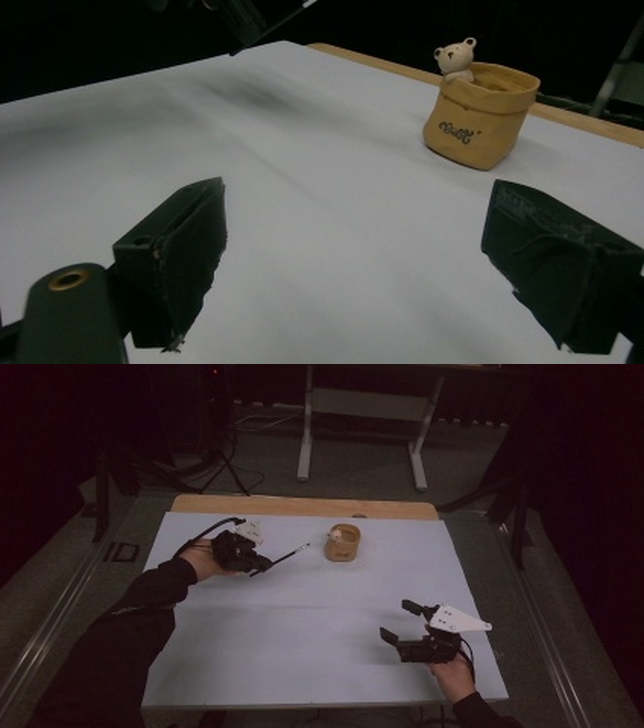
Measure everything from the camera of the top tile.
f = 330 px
Can you estimate how wide the tan fabric pouch near (478, 114) actually is in cm? Answer: 7.2 cm.
The tan fabric pouch near (478, 114) is how far from the camera in cm? Answer: 27.8 cm.
